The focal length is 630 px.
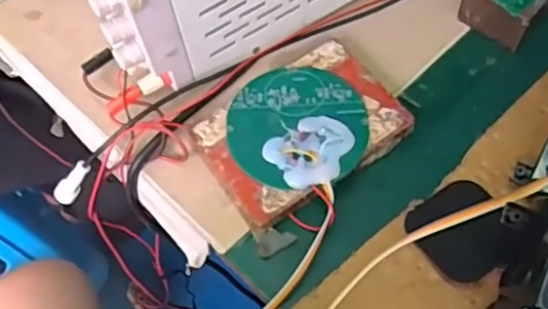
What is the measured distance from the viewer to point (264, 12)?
1.329 feet

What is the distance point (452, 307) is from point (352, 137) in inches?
4.55

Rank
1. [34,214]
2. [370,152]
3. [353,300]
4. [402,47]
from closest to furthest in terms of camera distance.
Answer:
[353,300]
[370,152]
[402,47]
[34,214]

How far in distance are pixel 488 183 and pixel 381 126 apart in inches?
2.89

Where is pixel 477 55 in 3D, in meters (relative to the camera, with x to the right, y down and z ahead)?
(0.138, -0.067, 0.425)

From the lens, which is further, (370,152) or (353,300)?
(370,152)

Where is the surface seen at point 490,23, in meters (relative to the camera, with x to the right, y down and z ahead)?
(0.145, -0.088, 0.424)

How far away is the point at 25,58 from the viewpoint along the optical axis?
45.2 cm

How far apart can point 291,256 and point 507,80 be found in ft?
0.602

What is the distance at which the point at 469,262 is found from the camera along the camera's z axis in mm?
353

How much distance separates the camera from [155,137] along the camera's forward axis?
395mm

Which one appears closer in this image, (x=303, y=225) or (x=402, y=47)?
(x=303, y=225)

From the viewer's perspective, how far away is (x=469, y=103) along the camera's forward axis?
409mm

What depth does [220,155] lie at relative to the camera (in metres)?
0.387

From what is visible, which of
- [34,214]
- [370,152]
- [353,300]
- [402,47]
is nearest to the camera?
[353,300]

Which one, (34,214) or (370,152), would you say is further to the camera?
(34,214)

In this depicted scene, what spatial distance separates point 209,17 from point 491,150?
190 mm

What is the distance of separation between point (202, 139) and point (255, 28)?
0.081 meters

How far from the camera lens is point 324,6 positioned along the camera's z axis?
0.434 m

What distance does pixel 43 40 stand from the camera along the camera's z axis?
459 millimetres

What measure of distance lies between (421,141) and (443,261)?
0.267 feet

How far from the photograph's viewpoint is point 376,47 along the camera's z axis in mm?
528

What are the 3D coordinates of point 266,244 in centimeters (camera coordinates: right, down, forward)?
(-0.5, 5.4, 37.2)
